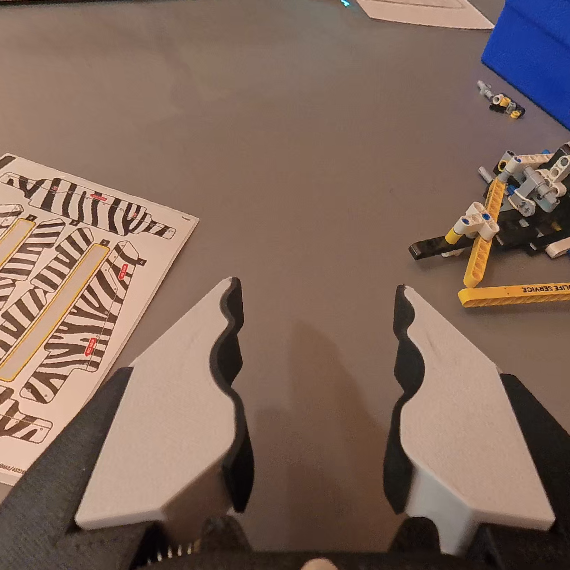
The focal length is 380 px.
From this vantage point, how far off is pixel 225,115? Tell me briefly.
That's 28.3 centimeters.
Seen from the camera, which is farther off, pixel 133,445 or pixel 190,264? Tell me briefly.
Pixel 190,264 sits farther back.
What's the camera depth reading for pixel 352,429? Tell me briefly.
Roughly 16.6 centimeters.
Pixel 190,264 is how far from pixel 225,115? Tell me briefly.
They're about 13.0 centimeters apart.
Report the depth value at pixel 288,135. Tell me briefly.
Roughly 28.3 centimeters from the viewpoint.
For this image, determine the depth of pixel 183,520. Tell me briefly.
Maybe 6.2 centimeters.
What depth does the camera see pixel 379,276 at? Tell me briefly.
I'd say 22.1 centimeters.
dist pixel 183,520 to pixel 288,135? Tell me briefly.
About 26.4 centimeters, straight-line.
